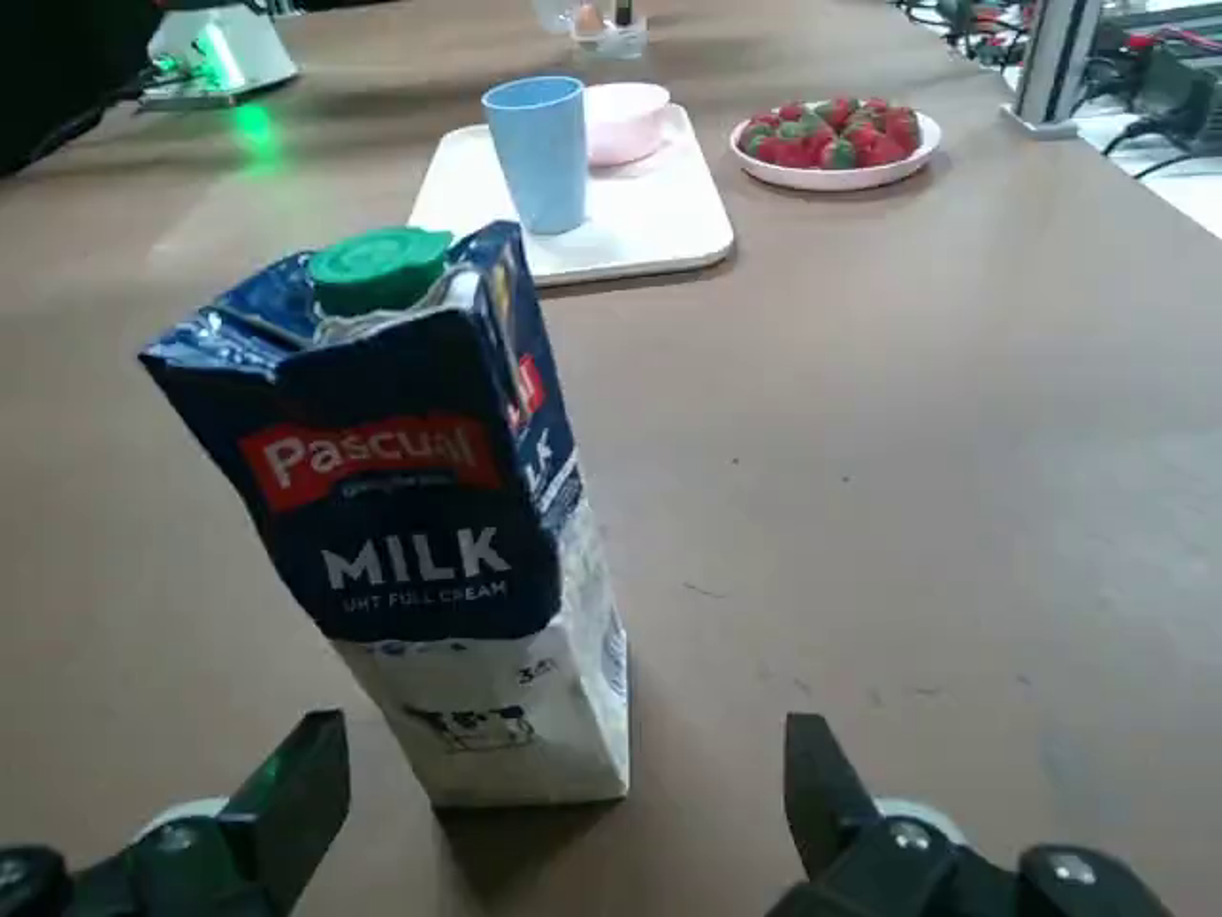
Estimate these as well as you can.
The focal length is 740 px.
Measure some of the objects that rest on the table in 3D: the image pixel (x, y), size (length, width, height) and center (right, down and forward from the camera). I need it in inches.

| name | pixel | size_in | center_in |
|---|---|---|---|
| blue milk carton | [409, 472] | [2.8, 2.1, 7.8] | [-1.6, 1.4, 8.5] |

